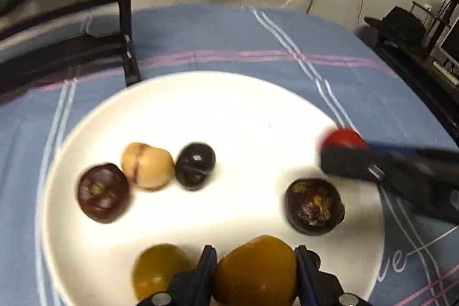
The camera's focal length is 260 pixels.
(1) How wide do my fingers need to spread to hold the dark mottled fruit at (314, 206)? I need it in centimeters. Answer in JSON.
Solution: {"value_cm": 4.6}
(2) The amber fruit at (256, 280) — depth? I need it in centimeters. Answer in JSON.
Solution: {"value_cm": 9.4}
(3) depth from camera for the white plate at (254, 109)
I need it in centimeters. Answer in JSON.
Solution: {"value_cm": 24.6}
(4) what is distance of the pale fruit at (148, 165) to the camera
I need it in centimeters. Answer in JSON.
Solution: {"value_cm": 15.9}
